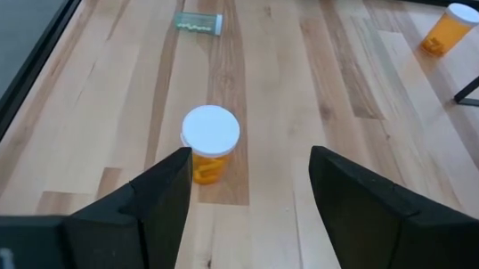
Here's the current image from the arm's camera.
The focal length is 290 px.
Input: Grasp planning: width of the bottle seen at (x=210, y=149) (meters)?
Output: roughly 0.040 m
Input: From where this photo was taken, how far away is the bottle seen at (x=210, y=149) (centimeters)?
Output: Roughly 21.4 cm.
